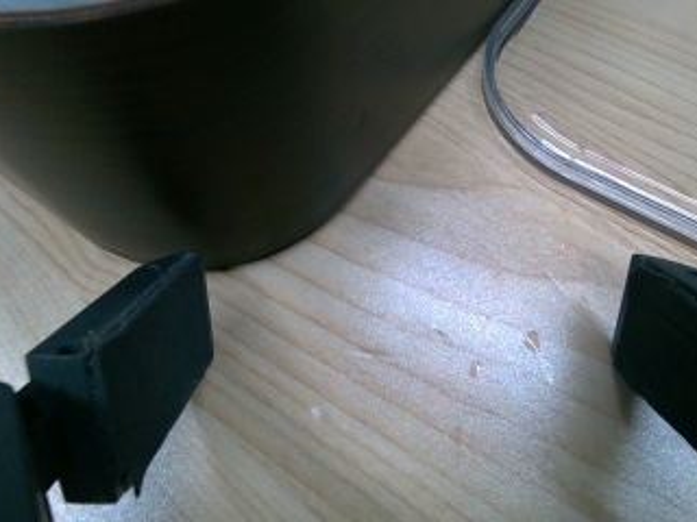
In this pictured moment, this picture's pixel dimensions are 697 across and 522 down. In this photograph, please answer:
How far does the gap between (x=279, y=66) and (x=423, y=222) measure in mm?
55

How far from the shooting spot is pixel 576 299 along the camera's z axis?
0.102 meters

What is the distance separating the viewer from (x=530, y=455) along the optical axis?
0.291 feet

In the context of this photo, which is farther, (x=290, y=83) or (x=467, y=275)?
(x=467, y=275)

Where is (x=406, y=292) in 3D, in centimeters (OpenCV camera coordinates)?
(1.3, 0.7, 10.5)

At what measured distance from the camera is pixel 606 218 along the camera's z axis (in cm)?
11.1

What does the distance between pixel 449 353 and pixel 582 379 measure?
0.027 meters

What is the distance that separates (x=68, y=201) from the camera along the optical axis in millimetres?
90

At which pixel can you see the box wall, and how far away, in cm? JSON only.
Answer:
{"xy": [181, 120], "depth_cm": 6.9}

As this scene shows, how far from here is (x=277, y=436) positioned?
9.3 centimetres

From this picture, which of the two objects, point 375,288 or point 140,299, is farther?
point 375,288

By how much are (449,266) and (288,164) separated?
0.044 m

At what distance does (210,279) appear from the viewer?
0.109m

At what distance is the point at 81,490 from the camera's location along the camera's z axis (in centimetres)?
6.4

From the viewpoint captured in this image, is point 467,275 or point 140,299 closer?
point 140,299

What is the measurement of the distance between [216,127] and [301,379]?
2.05 inches

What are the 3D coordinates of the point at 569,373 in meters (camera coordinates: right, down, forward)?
(0.046, 0.023, 0.095)

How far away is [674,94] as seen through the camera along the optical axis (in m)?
0.127
